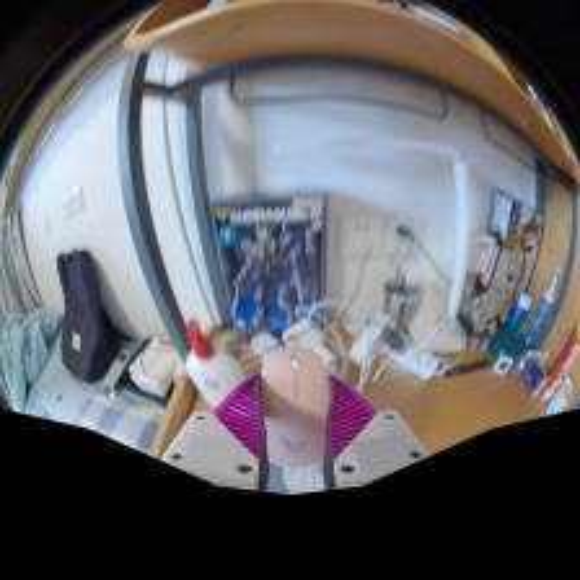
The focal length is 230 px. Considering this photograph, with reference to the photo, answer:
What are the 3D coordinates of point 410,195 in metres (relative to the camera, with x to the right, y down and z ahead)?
(0.238, -0.186, 0.377)

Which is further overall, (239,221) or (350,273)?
(350,273)

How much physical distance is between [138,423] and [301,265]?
48.6cm

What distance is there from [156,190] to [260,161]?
0.822ft

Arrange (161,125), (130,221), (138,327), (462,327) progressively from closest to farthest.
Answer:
(130,221)
(161,125)
(462,327)
(138,327)

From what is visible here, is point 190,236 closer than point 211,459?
No

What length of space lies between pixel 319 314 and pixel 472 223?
422 mm

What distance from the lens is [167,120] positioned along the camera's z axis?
0.291 meters

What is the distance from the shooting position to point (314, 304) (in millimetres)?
441

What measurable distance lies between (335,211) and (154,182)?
40.7cm

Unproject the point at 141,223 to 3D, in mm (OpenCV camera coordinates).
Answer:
(-176, -77, 216)

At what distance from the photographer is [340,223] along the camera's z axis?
42.4 centimetres

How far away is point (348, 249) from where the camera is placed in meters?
0.449

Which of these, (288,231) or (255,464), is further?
(288,231)

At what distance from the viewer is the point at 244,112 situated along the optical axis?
322 mm

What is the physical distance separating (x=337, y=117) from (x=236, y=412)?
17.52 inches

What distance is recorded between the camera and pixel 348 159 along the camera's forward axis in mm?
359

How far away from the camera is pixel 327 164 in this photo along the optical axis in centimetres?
36.9

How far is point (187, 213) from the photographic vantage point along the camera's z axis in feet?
1.390

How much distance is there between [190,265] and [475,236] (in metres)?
0.650

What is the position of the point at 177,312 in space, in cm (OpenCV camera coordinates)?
(-16.6, 3.3, 30.3)

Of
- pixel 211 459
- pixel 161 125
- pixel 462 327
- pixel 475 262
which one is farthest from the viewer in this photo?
pixel 462 327

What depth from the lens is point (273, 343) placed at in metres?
0.471
